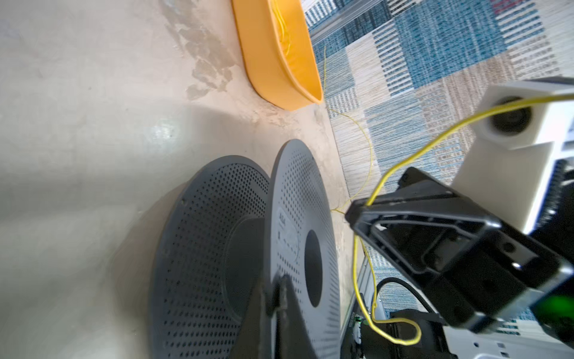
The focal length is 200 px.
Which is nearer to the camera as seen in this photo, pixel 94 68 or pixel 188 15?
pixel 94 68

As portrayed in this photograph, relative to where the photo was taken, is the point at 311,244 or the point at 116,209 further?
the point at 311,244

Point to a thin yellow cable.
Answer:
(413, 158)

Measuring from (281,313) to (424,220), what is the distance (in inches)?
4.43

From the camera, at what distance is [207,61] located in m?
0.236

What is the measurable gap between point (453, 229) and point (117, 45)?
27.0cm

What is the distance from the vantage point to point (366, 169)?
2.203 feet

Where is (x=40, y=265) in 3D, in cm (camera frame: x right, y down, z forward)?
(-11.7, 4.3, 10.0)

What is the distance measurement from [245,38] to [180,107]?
16.4 cm

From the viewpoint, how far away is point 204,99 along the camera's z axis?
0.716ft

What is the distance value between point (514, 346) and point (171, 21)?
0.590m

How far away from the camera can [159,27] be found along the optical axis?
0.629 ft

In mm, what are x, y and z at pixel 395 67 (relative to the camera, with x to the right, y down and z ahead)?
(365, -303, 612)

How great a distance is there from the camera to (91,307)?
111 mm

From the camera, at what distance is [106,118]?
138 mm

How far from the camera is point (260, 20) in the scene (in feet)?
0.878

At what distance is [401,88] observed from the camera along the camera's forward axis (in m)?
0.605

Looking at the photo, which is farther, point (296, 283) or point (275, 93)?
point (275, 93)
